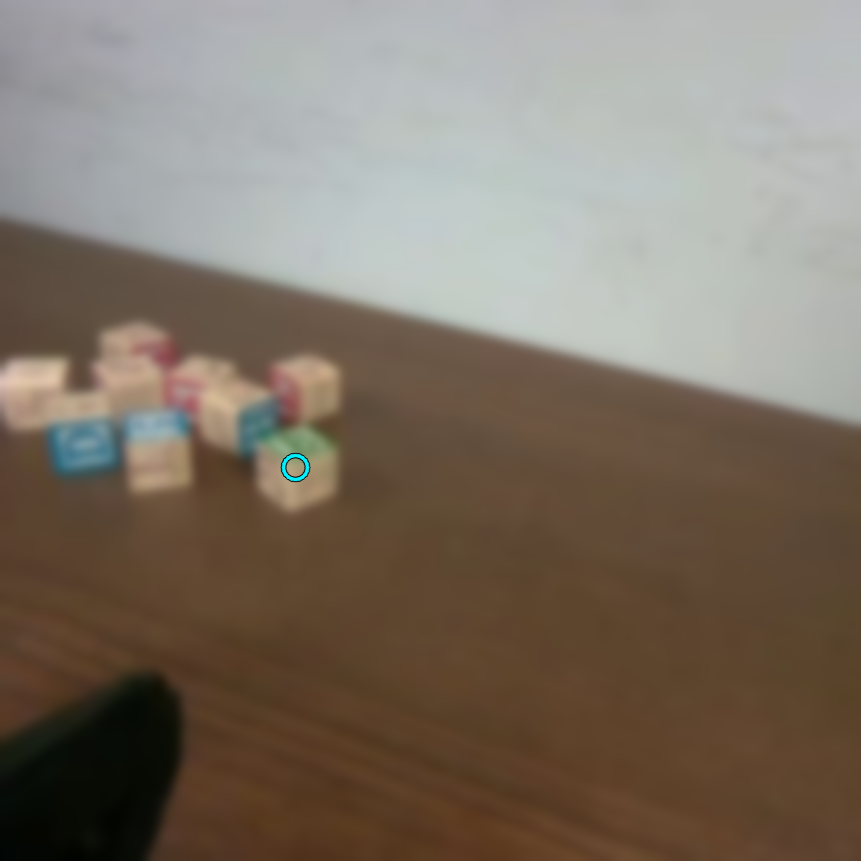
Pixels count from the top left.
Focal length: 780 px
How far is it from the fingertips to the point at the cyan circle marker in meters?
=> 0.327 m
